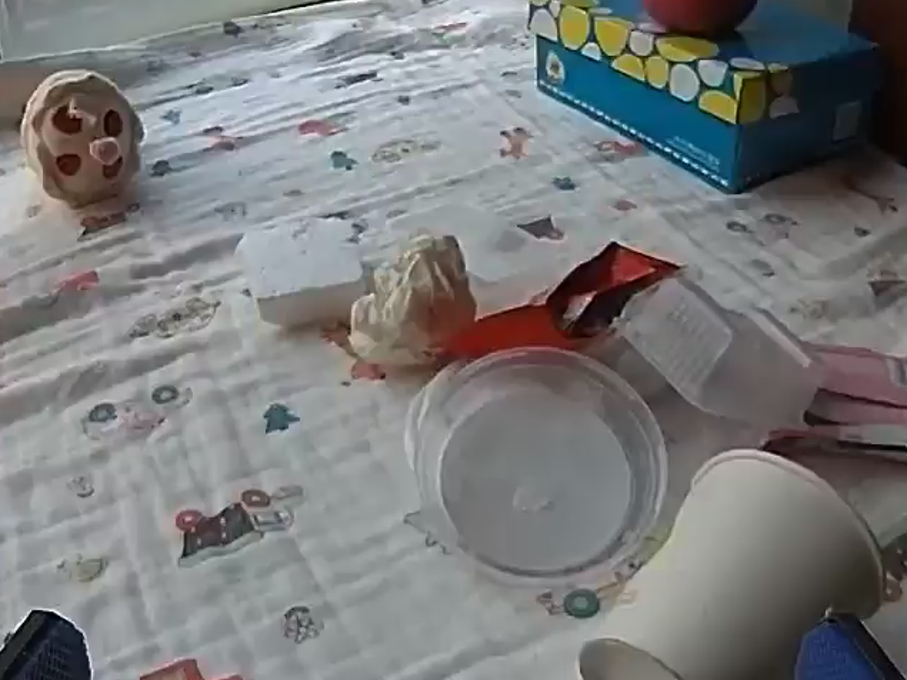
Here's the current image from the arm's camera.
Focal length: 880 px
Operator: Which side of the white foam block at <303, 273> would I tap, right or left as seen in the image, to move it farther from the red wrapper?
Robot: right
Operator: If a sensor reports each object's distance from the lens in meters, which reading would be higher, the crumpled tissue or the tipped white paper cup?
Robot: the crumpled tissue
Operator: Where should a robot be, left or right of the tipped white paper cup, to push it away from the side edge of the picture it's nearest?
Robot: right
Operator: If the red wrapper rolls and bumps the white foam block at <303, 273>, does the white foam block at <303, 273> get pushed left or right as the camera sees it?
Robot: left
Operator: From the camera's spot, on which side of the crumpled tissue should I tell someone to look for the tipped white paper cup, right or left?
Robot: right
